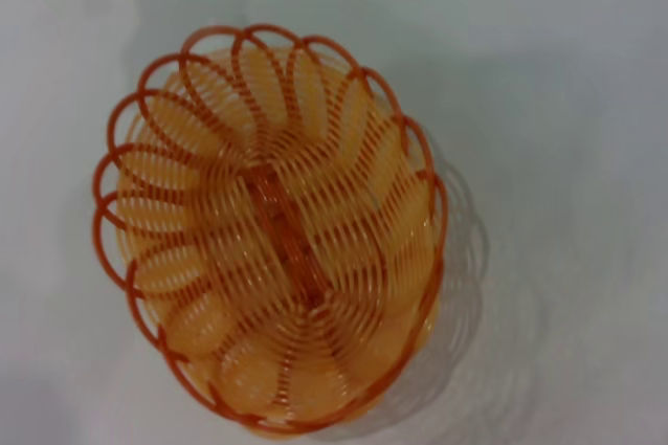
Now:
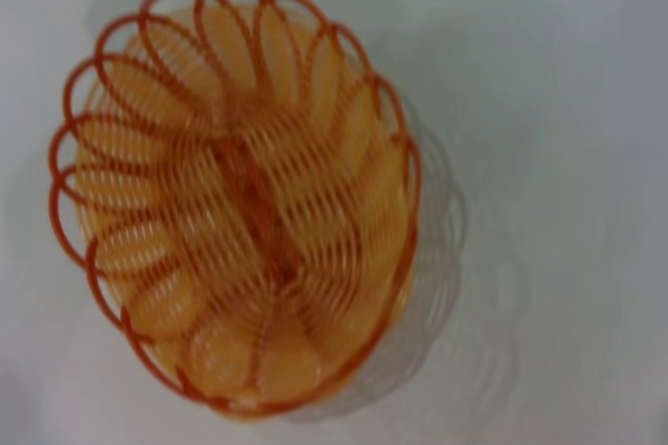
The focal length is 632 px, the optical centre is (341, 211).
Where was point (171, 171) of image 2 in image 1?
[205, 199]
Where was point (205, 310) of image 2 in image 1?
[235, 330]
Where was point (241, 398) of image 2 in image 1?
[270, 416]
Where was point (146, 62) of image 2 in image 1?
[184, 97]
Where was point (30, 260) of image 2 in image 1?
[66, 283]
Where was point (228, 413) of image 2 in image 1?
[258, 429]
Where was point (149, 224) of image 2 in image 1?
[183, 248]
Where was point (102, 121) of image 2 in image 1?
[142, 152]
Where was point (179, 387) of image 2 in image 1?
[212, 404]
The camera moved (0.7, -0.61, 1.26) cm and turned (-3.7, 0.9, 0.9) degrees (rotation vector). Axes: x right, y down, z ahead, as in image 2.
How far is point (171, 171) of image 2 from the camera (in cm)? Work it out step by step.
Same point in image 1: (205, 199)
Lens distortion: small
With the camera's turn undone = (205, 199) rotated by (3.7, -0.9, -0.9) degrees = (194, 160)
Shift in x = 194 − 171 = 23 px
Pixels from centre = 194 − 341 = -147 px
Depth = (focal length × move right − pixels from centre × move ahead) / shift = (632 × 0.7 − (-147) × 1.26) / 23 = (442.4 − (-185.22)) / 23 = 627.62 / 23 = 27.3 cm
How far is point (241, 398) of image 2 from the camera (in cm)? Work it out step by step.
Same point in image 1: (270, 416)
Lens distortion: small
With the camera's turn undone = (270, 416) rotated by (3.7, -0.9, -0.9) degrees = (264, 373)
Shift in y = 373 − 398 = -25 px
Pixels from centre = 373 − 211 = 162 px
Depth = (focal length × move down − pixels from centre × move ahead) / shift = (632 × (-0.61) − 162 × 1.26) / (-25) = (-385.52 − 204.12) / (-25) = -589.64 / (-25) = 23.6 cm
